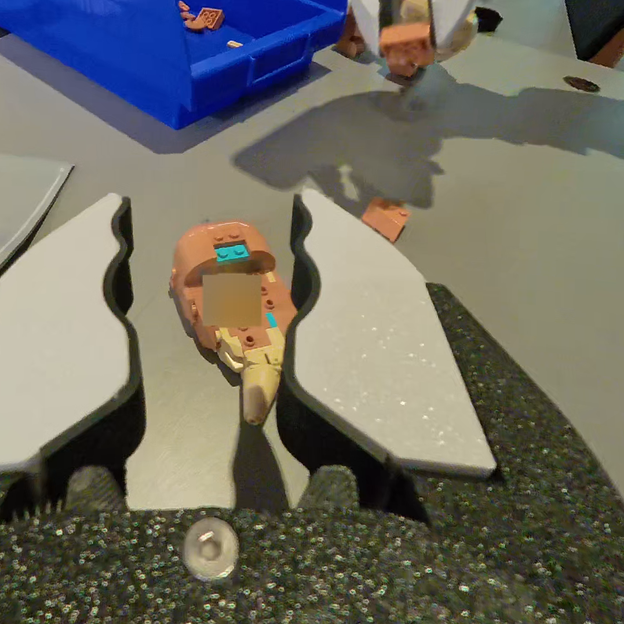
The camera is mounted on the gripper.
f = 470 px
Quick check: how far is the spot at <386, 282> from the spot at <540, 331>? I need it in mm. Reply in plain English.
Answer:
Around 206 millimetres.
Quick check: how far is the spot at <60, 50> from the spot at <476, 342>? I need it in mm. Reply in plain English.
Answer:
Around 394 millimetres.
Quick check: how far is the spot at <453, 453> from the spot at <90, 192>? I need it in mm. Reply in plain English.
Answer:
Around 253 millimetres.
Please report the distance between the lens and the spot at <453, 453>. I need it in mm. Reply in plain English.
Answer:
Roughly 72 millimetres.
Is it the spot at <316, 103> or the spot at <90, 192> that's closer to the camera? Reply in plain English.
Answer:
The spot at <90, 192> sits closer.
From the camera's viewpoint, is the spot at <540, 331> closer in than the spot at <60, 50>?
Answer:
Yes
Range to the spot at <476, 342>? I need it in mm. Reply in plain English.
Answer:
Roughly 89 millimetres.
